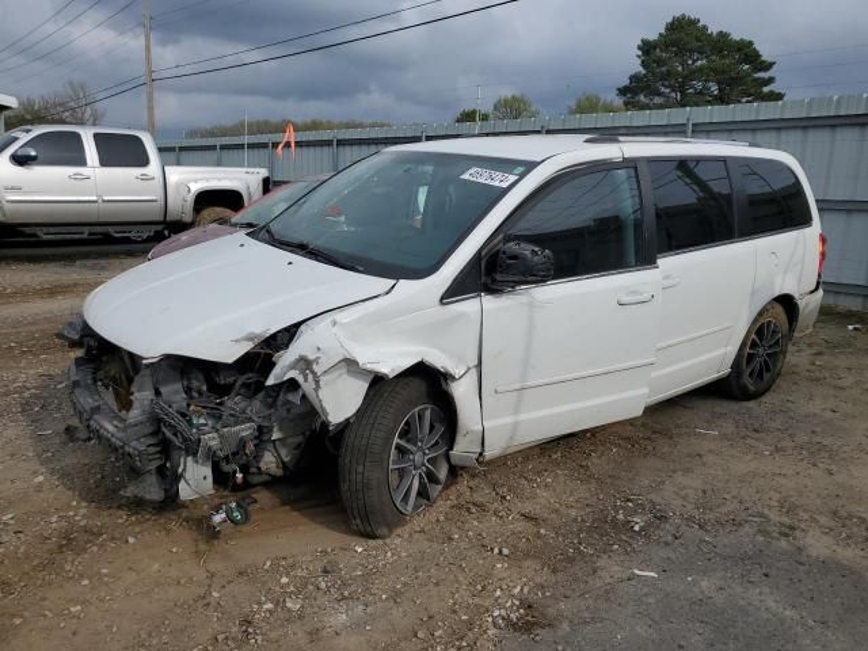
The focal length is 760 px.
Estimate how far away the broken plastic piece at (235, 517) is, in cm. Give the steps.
Endpoints: (209, 514), (256, 502)
Real span: about 22.2 cm
Span in the image = sqrt((256 - 209)^2 + (514 - 502)^2) = 49 px
Distance from the camera = focal length * real span / span in the image = 760 * 22.2 / 49 = 344.3 cm
